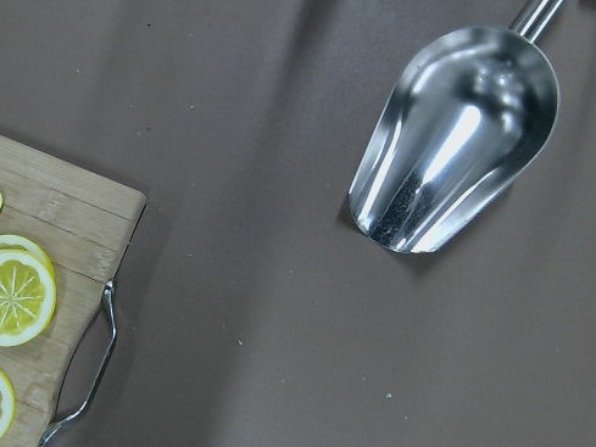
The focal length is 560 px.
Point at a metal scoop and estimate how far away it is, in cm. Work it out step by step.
Position in the image: (457, 139)
Opposite edges: (426, 48), (538, 154)
Span in the image = √((538 - 426)² + (154 - 48)²) = 154 px
Actual span ≈ 9.5 cm
Distance from the camera = focal length · actual span / span in the image = 560 · 9.5 / 154 = 34.5 cm
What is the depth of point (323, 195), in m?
0.384
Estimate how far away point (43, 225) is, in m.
0.372
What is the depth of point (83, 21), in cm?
40.3
